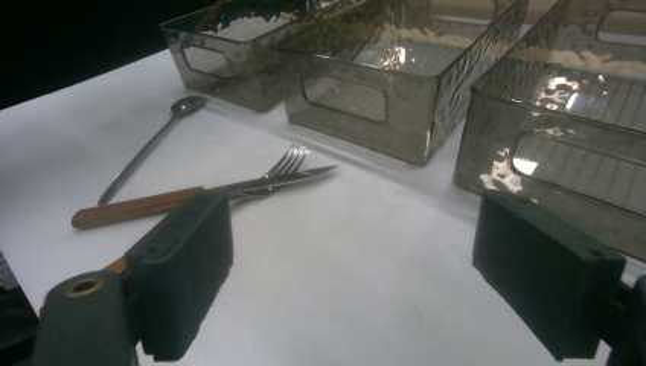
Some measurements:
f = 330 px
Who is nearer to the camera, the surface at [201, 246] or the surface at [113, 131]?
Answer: Between the surface at [113, 131] and the surface at [201, 246], the nearer to the camera turns out to be the surface at [201, 246].
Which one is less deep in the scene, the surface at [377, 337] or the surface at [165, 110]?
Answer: Looking at the surface at [377, 337] and the surface at [165, 110], what sits nearer the lens is the surface at [377, 337].
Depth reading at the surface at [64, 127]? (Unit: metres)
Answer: The distance from the camera to the surface at [64, 127] is 0.374m.
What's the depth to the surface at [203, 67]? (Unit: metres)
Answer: The surface at [203, 67] appears at a camera distance of 0.373m.
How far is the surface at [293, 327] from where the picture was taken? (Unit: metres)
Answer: The surface at [293, 327] sits 0.181m from the camera.
